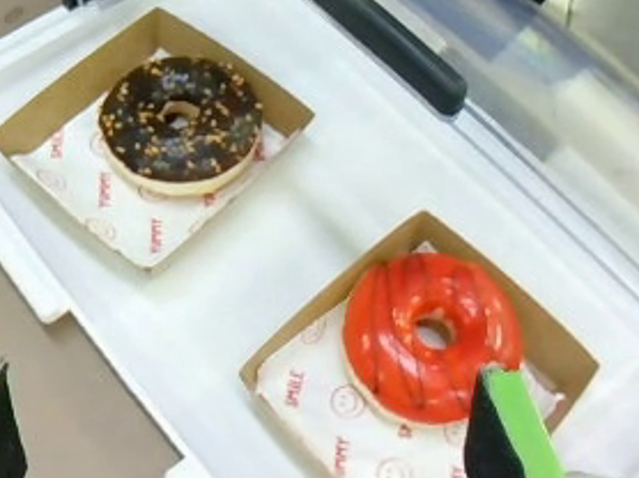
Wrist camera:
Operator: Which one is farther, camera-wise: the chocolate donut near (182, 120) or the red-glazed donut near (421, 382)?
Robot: The chocolate donut, by depth.
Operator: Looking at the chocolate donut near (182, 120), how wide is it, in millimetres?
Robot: That'd be about 93 millimetres.
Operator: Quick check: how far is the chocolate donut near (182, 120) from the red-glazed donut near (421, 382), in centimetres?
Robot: About 20.0 centimetres.
